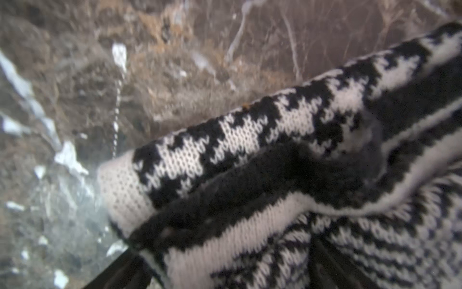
For this image, determine the depth of the black-and-white houndstooth blanket at (250, 130). Give it in centimetres. No need to be exact. Tell me briefly.

Close to 7 cm.

What's the image-vertical offset of the black-and-white houndstooth blanket at (250, 130) from the gripper's line in the wrist camera? Give it in centimetres. No need to be exact. Tell me briefly.

Just 6 cm up.

